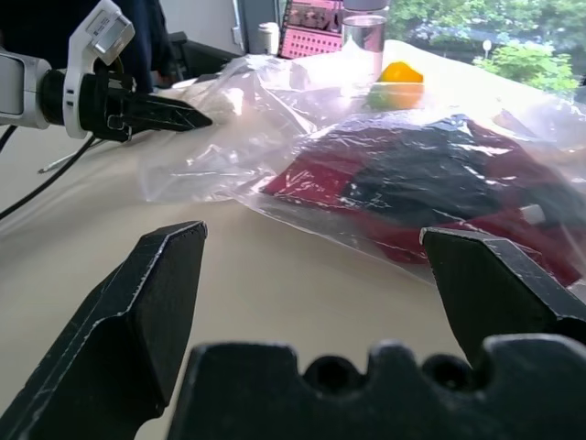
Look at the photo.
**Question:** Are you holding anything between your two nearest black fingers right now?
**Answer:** No, there is nothing between your fingers.

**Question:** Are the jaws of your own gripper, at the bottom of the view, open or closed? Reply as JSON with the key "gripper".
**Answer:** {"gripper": "open"}

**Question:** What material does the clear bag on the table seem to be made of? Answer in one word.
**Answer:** Plastic

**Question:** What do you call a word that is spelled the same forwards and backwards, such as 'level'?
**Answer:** A word that reads the same in both directions is called a palindrome.

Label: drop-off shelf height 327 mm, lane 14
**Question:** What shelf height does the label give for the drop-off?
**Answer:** 327 mm

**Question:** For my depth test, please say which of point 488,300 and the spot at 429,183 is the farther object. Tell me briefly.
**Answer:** The spot at 429,183 is the farther one.

